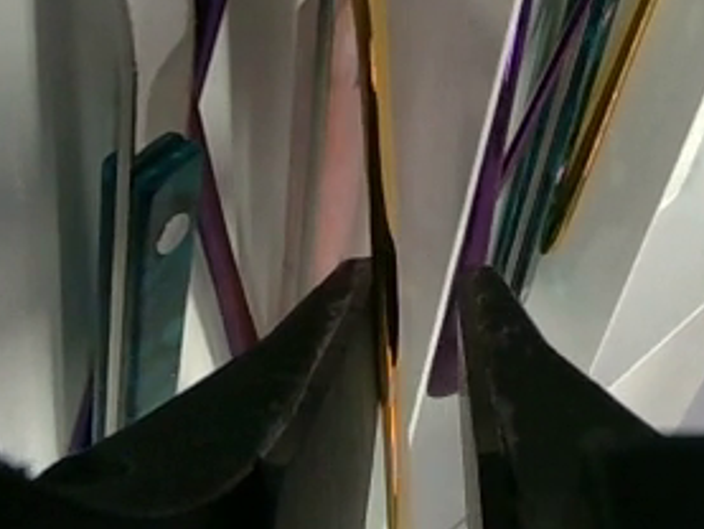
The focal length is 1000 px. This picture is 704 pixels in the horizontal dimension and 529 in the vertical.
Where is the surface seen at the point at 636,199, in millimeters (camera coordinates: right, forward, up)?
(69, 234, 16)

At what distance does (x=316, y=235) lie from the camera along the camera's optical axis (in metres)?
0.170

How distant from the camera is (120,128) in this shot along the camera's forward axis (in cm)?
12.7

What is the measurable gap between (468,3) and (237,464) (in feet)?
0.262

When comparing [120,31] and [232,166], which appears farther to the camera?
[232,166]

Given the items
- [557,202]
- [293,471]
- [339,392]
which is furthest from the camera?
[557,202]

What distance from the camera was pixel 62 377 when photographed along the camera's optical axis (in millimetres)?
162

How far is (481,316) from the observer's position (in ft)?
0.379

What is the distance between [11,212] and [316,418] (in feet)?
0.208

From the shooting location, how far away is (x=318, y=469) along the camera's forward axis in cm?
8.8

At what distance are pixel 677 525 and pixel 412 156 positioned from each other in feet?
0.403

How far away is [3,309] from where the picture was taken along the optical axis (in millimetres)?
144

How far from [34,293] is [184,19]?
48 mm

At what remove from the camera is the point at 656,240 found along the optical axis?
33.0 centimetres

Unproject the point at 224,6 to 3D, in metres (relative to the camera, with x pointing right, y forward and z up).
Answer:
(-0.016, 0.129, 0.034)

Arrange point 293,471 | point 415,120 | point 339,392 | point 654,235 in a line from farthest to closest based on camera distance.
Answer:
point 654,235 → point 415,120 → point 339,392 → point 293,471

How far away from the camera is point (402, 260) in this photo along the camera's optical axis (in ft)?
0.541

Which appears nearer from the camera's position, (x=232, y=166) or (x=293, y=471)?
(x=293, y=471)

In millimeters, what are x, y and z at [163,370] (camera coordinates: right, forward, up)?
(-29, 161, -16)

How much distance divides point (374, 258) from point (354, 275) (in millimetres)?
14

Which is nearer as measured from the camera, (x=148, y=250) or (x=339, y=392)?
(x=339, y=392)

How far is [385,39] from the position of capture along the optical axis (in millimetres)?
138

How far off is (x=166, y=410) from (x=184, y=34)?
52 millimetres
